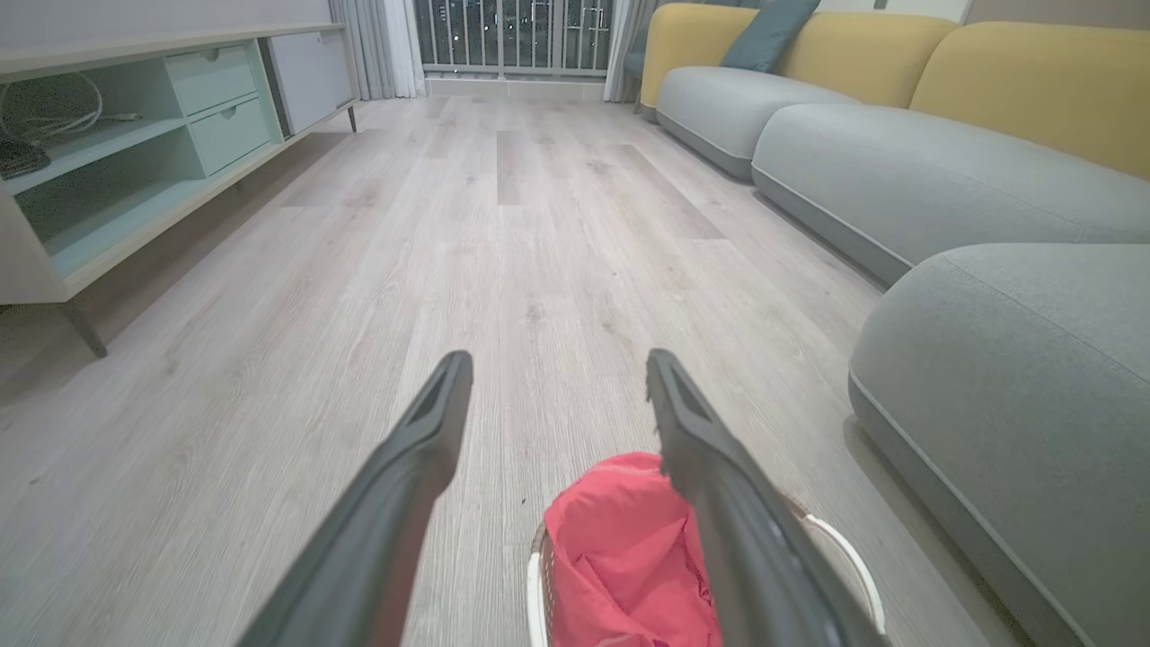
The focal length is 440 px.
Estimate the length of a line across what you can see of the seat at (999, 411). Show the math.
True size: about 44.4 cm
Opposite edges: (999, 243), (999, 598)
Size in pixels = 598 - 243 = 355 px
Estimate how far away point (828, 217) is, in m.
1.362
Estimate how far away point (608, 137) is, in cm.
262.0
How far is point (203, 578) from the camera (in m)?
0.521
